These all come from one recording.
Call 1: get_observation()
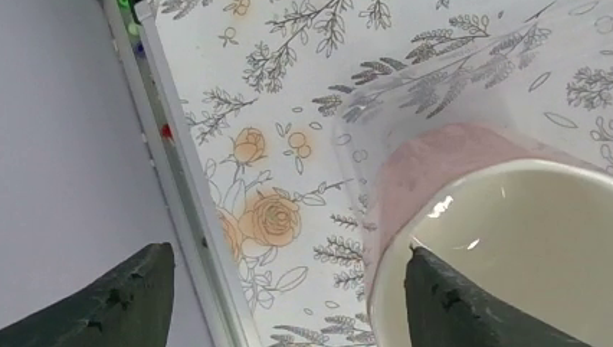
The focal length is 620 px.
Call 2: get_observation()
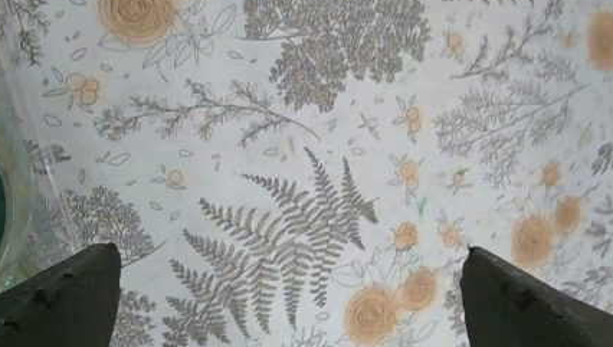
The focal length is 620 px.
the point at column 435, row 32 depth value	41.6cm.
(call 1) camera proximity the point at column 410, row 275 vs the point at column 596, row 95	The point at column 410, row 275.
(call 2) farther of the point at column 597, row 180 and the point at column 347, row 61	The point at column 597, row 180.
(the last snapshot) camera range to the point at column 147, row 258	33.7cm.
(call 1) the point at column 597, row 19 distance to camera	25.5cm.
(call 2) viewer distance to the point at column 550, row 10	46.3cm.
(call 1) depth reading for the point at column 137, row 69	37.6cm.
